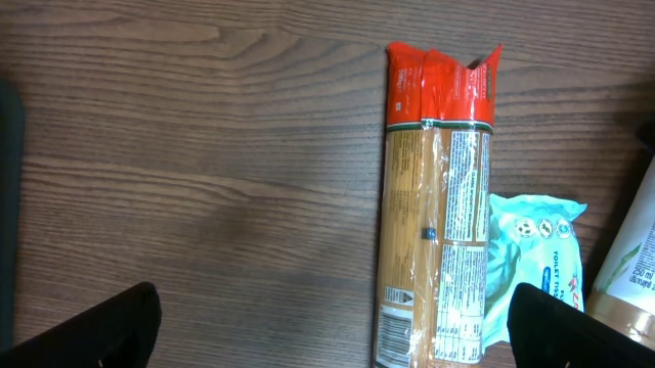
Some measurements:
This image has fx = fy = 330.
Could you check which is nearer to the camera, the pasta pack at pixel x=440, y=205 or the point at x=278, y=255?
pasta pack at pixel x=440, y=205
Compute the norm of the vector from the pasta pack at pixel x=440, y=205 to the teal packet at pixel x=537, y=257. (in centimeters)
8.6
Checking: how far is the teal packet at pixel x=537, y=257 from my camera right now, in centimeters?
24.1
What's the depth of the point at x=629, y=152 in this frame, in centimeters?
27.3
How much distance separates the camera from the point at x=580, y=274, in centimeters?
24.8
How far does the point at x=342, y=349 lie from the point of view of this shot, in centimeters?
27.2
Give the depth of the point at x=448, y=223 relative to the camera. (in centimeters)
22.7
